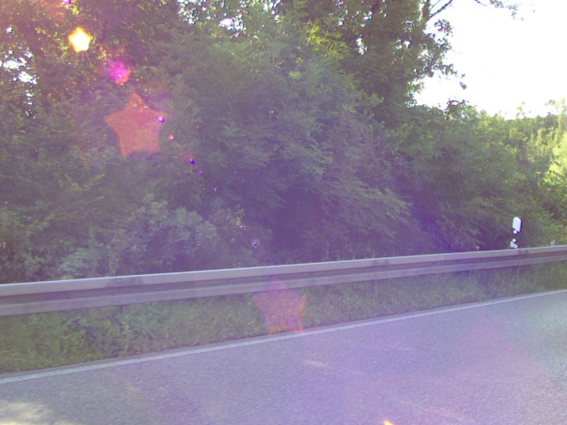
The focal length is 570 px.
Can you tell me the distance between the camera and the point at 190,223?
8.57m

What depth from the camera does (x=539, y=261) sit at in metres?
12.4

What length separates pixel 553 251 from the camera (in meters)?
12.1

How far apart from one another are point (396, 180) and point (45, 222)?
642cm

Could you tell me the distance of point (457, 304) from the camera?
29.2 ft

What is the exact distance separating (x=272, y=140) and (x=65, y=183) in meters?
3.33

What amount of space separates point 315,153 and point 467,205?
3.06 m

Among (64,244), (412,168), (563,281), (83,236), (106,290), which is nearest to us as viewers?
(106,290)

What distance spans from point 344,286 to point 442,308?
141cm

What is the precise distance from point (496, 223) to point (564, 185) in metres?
24.5

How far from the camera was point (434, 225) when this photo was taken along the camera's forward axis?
11.2m

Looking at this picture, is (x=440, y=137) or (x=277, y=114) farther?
(x=440, y=137)

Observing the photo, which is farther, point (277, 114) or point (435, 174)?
point (435, 174)

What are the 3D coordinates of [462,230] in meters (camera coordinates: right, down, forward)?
(3.29, 0.32, 10.92)

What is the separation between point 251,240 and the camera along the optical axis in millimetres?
11822

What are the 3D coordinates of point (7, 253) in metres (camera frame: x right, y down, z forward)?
(-3.85, 0.55, 7.55)

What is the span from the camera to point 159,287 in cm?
633

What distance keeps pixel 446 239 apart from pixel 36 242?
7.19 meters

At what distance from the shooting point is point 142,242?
28.6 feet

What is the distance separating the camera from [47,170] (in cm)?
834

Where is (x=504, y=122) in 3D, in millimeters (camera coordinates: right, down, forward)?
(12790, -5114, 34586)

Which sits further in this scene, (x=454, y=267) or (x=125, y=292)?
(x=454, y=267)

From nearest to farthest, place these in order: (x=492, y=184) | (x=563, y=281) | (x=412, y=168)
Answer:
(x=412, y=168) < (x=563, y=281) < (x=492, y=184)
